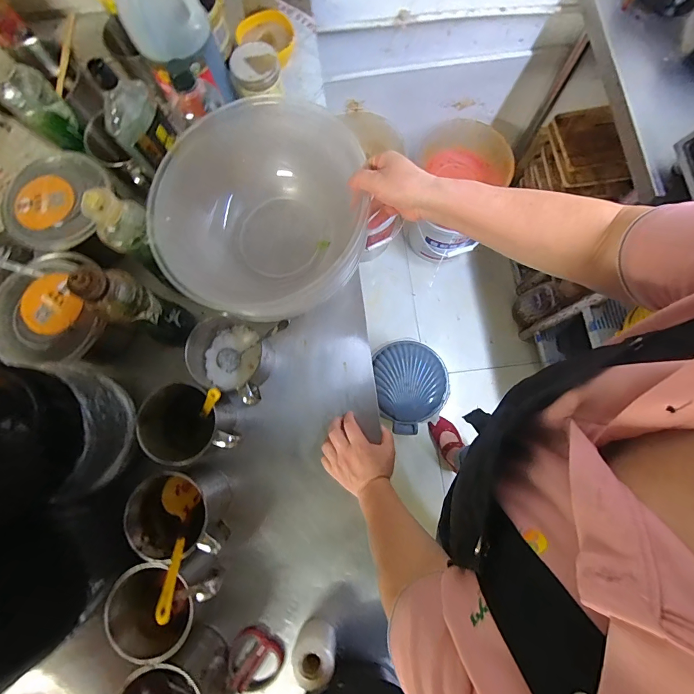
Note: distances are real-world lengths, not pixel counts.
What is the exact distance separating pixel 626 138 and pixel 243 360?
0.92 m

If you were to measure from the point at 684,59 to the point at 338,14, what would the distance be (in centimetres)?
76.9

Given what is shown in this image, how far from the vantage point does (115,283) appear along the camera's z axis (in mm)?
455

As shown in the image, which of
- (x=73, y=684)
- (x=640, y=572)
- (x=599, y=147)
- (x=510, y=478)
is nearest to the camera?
(x=640, y=572)

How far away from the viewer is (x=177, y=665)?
458 mm

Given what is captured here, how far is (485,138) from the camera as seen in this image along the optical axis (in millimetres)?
1157

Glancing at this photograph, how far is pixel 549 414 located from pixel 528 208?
0.719 ft

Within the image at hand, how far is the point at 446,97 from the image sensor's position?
3.724 feet

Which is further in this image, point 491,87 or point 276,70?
point 491,87

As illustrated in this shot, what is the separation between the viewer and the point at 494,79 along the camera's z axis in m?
1.10

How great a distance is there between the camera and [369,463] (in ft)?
1.78

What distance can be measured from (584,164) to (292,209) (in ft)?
3.90

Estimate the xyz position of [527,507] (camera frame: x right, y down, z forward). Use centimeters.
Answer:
(11.8, 10.4, 23.4)

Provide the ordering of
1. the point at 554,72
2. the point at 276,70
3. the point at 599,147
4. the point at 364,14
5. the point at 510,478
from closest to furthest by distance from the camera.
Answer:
the point at 510,478
the point at 276,70
the point at 364,14
the point at 554,72
the point at 599,147

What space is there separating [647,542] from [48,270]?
75.4 cm

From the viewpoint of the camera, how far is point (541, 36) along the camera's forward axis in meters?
1.00

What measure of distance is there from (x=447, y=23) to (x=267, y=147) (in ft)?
2.53

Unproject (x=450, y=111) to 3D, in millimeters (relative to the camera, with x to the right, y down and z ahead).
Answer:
(341, -778, 1185)

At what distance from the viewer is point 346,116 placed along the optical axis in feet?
3.69

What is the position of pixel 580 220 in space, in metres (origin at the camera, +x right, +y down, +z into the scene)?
(0.236, -0.128, 0.362)

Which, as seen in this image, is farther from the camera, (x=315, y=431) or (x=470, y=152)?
(x=470, y=152)

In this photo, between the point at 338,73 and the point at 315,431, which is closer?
the point at 315,431

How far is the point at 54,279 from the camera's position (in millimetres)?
555
